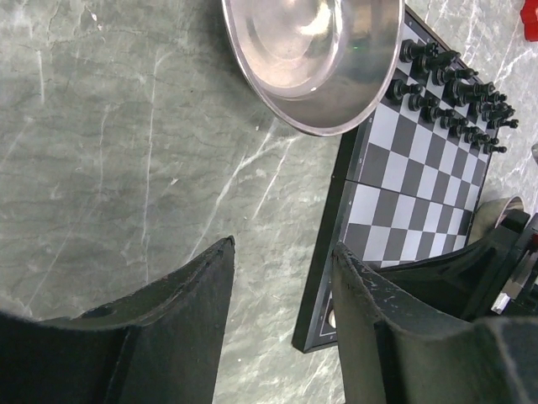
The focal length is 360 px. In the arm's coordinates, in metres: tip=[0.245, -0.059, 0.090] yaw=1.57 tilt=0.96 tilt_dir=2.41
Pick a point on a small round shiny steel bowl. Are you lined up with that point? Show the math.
Small round shiny steel bowl: at (316, 46)
Going straight down, the gripper lands at: (187, 209)
Error right in the picture ~ 0.095 m
Error up in the picture ~ 0.098 m
Picture right, in the arm's axes = (cos(yaw), sin(yaw)) = (cos(1.57), sin(1.57)) = (0.001, 1.000)
Picture up, in the arm's axes = (-sin(yaw), cos(yaw)) = (-1.000, 0.001)
Move = error right * picture right + error up * picture up = 0.095 * (0.001, 1.000) + 0.098 * (-1.000, 0.001) = (-0.098, 0.095) m
Goal = tip + move = (0.245, -0.059) + (-0.098, 0.095) = (0.147, 0.036) m
Length of the move = sqrt((-0.098)**2 + 0.095**2) = 0.136 m
Lined up (within 0.02 m)? 0.136 >= 0.02, so no
